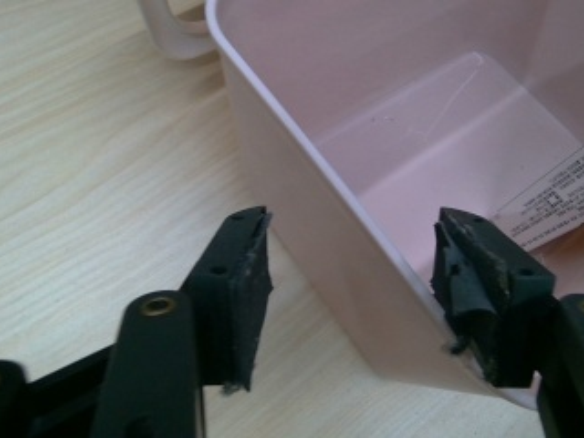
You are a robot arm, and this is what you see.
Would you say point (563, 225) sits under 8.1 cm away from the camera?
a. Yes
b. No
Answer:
b. No
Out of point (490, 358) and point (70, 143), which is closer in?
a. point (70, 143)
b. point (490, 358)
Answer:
b. point (490, 358)
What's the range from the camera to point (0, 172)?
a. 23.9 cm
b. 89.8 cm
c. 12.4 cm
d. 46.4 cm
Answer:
a. 23.9 cm
